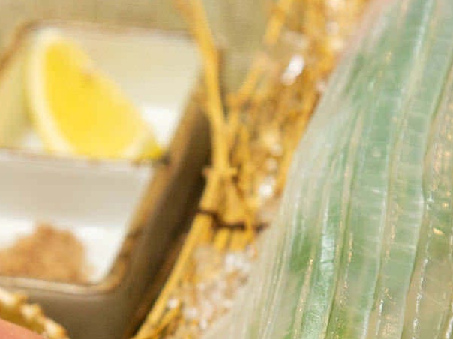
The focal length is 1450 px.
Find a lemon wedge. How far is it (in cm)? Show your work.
Position in the image: (81, 105)
Endpoints: (29, 50), (135, 159)
Apparent size = √((135 - 29)² + (159 - 50)²) = 152 px
Real size ≈ 5.0 cm
Depth = focal length × real size / apparent size = 1450 × 5.0 / 152 = 47.7 cm
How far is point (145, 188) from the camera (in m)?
0.446
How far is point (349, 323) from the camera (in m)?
0.338
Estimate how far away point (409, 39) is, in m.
0.403
